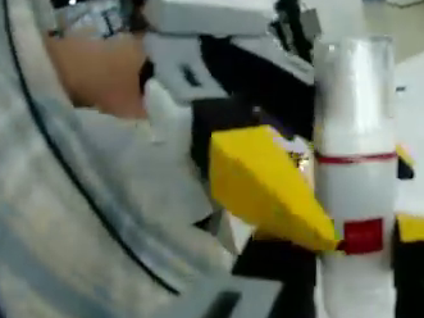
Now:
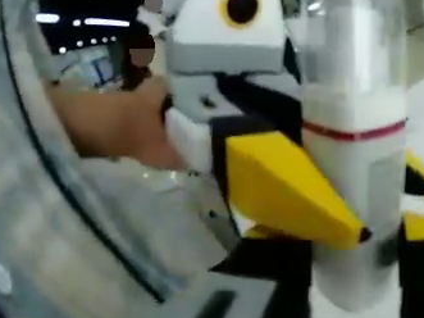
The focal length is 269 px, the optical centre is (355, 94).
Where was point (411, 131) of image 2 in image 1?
[407, 104]
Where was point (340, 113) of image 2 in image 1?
moved
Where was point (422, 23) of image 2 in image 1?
out of view
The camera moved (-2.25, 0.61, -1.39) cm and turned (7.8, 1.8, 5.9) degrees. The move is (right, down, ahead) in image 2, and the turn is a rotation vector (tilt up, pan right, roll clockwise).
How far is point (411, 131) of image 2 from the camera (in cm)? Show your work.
In image 1: (407, 104)
Lens distortion: small
Without the rotation = (407, 104) rotated by (-7.8, -1.8, -5.9) degrees = (402, 136)
Disparity in x = 402 - 411 = -9 px, too small to triangulate
Depth by eye ≈ 51.2 cm
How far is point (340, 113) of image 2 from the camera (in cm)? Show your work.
In image 1: it moved, so can't triangulate
Depth by eye ≈ 7.8 cm
